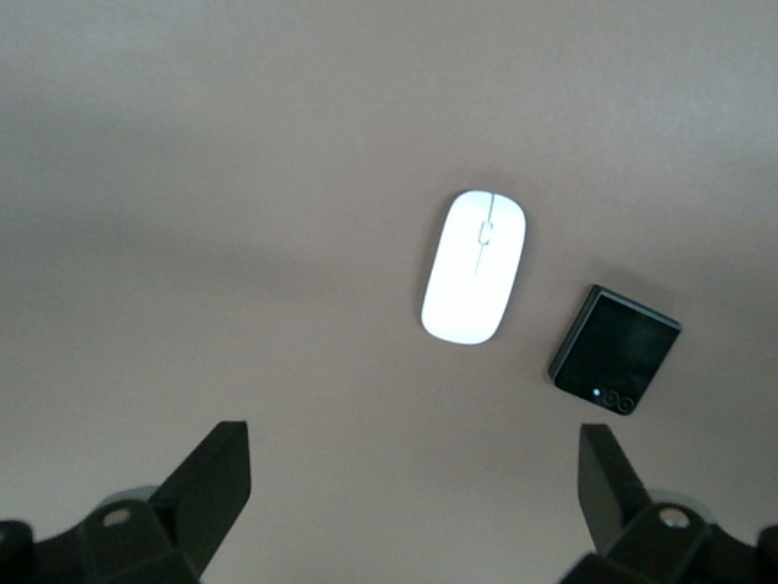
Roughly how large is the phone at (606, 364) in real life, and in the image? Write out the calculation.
Physical size ≈ 8.1 cm
Edges: (589, 400), (637, 303)
Size in pixels = √((637 − 589)² + (400 − 303)²) = 108 px
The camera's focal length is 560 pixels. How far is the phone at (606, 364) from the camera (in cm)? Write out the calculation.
Depth = focal length × physical size / size in pixels = 560 × 8.1 / 108 = 42.0 cm
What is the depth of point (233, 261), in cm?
40.0
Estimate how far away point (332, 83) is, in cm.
38.0
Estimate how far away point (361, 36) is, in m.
0.375
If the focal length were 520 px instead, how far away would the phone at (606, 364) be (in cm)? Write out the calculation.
Depth = focal length × physical size / size in pixels = 520 × 8.1 / 108 = 39.0 cm
